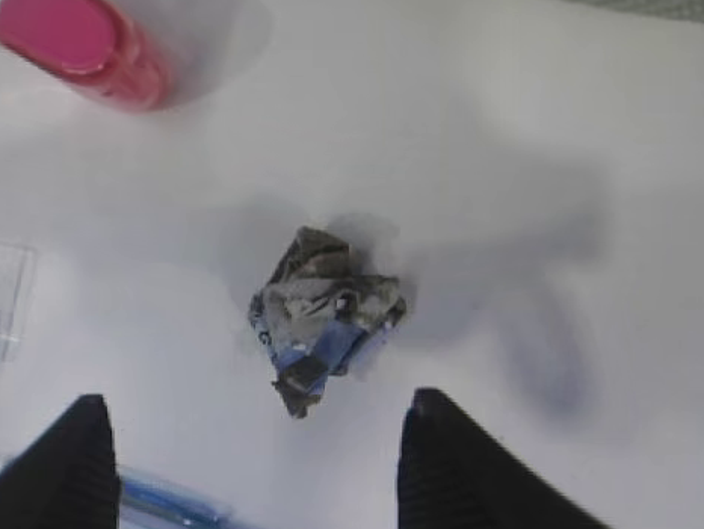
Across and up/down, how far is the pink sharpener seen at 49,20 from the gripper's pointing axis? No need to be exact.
4cm to the left, 5cm up
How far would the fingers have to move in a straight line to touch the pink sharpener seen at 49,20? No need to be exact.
approximately 9cm
